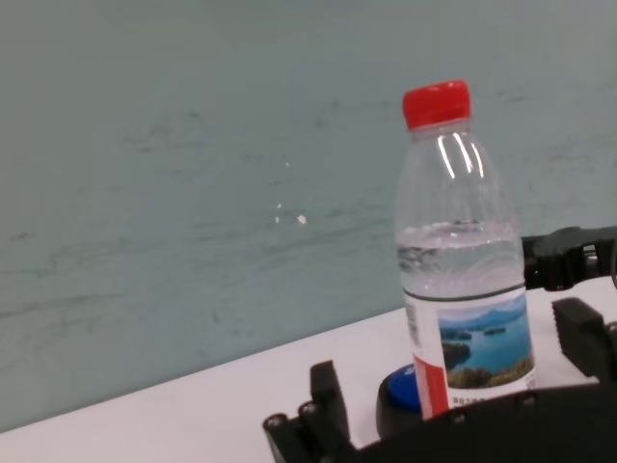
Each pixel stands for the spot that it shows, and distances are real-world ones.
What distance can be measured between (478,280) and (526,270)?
12.4cm

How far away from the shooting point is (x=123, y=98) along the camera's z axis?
0.508m

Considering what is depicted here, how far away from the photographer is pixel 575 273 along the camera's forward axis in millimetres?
381

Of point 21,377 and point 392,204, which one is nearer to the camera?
point 21,377

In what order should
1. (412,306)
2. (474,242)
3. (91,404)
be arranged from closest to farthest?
(474,242)
(412,306)
(91,404)

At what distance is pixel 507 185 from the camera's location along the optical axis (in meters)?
0.686

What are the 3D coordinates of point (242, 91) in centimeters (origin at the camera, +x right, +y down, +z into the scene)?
(-6.9, -14.2, 54.8)

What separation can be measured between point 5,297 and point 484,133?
20.20 inches

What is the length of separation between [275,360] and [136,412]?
0.134m

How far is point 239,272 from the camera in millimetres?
571

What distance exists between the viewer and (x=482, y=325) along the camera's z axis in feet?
0.906

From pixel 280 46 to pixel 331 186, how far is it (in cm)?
14.4

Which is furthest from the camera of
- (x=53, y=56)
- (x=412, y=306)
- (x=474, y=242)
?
(x=53, y=56)

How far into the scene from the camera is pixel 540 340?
0.520m

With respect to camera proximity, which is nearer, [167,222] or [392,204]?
[167,222]

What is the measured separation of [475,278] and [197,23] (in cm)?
37.4

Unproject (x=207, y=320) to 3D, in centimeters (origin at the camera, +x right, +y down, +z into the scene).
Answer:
(-10.5, 7.6, 56.5)

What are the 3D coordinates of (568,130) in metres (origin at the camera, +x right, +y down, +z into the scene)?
(0.307, -0.136, 0.711)

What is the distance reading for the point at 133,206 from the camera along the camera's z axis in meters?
0.523

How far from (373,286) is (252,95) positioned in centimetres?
24.1

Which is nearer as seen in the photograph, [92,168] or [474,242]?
[474,242]

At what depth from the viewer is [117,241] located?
20.54 inches

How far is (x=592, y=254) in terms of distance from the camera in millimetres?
383
